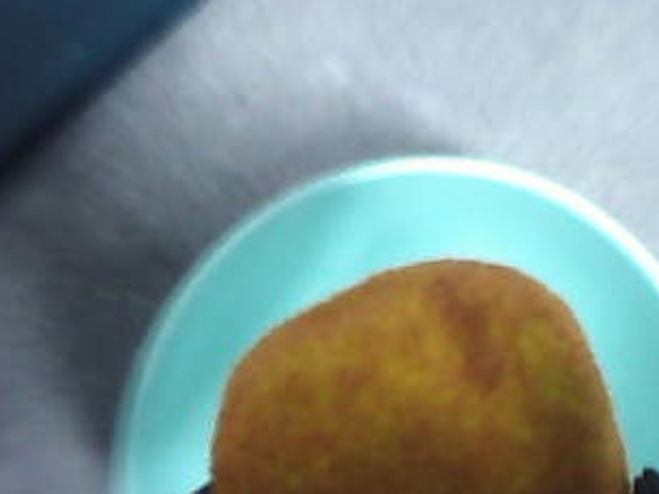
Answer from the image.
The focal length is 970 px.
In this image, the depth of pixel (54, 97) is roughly 0.25 metres.
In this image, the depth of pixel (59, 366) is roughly 0.24 metres.
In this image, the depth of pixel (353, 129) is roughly 0.26 metres.
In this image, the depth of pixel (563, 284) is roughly 0.22 metres.
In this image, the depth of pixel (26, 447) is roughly 0.23 metres.
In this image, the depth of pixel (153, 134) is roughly 0.25 metres.
